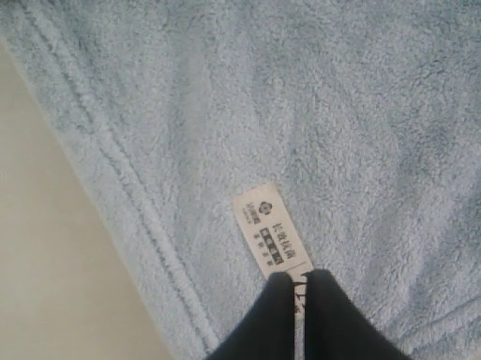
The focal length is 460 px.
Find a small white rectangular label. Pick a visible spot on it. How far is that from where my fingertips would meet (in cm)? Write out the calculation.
Where the fingertips would meet: pixel (304, 327), depth ≈ 12.0 cm
Small white rectangular label: pixel (264, 225), depth ≈ 19.1 cm
Ahead = object depth - fingertip depth = 19.1 - 12.0 = 7.1 cm
Right of the fingertips ≈ -1.6 cm
Down from the fingertips ≈ -2.3 cm
Total distance = √(ahead² + right² + down²) = √(7.1² + (-1.6)² + (-2.3)²) = 7.6 cm
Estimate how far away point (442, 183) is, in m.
0.186
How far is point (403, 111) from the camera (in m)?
0.186
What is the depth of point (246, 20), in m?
0.181
